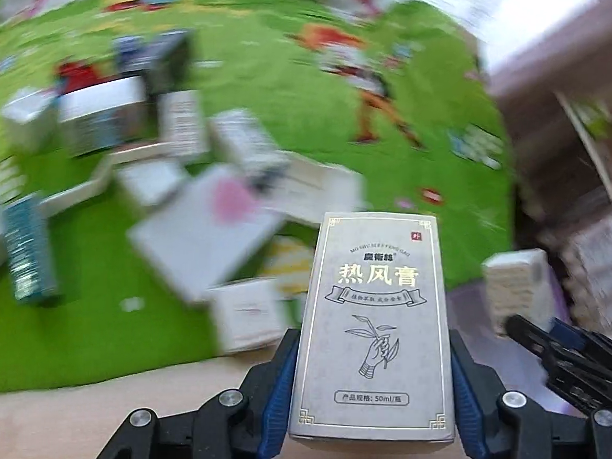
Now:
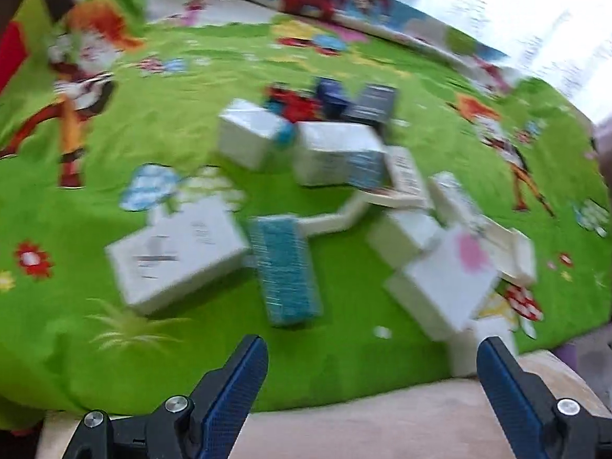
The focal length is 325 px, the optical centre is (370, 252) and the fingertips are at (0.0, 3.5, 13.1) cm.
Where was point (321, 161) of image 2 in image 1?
[80, 128]
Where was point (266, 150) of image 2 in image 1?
[41, 130]
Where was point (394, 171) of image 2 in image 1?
[166, 119]
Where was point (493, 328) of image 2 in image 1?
[247, 296]
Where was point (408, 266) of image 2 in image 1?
[138, 227]
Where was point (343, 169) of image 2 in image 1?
[97, 131]
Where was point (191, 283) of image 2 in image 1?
out of view
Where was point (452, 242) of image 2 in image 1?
[203, 191]
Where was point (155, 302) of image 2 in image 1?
out of view
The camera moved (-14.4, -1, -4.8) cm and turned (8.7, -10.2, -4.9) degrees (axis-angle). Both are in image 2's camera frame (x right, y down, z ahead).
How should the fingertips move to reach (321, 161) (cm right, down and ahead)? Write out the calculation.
Match in image 1: (80, 128)
Lens distortion: too large to triangulate
Depth ~ 25.1 cm
Right of the camera ~ -3.9 cm
Down from the camera ~ -7.3 cm
Offset = (right, down, depth) - fingertips = (-3.9, -7.3, 25.1) - (0.0, 3.5, 13.1) = (-3.9, -10.8, 12.0) cm
Between the fingers? no
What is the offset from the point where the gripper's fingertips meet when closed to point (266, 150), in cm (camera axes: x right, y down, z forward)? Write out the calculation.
Match in image 1: (41, 130)
Lens distortion: too large to triangulate
Depth ~ 24.3 cm
Right of the camera ~ -8.4 cm
Down from the camera ~ -8.3 cm
Offset = (right, down, depth) - fingertips = (-8.4, -8.3, 24.3) - (0.0, 3.5, 13.1) = (-8.4, -11.8, 11.2) cm
Between the fingers? no
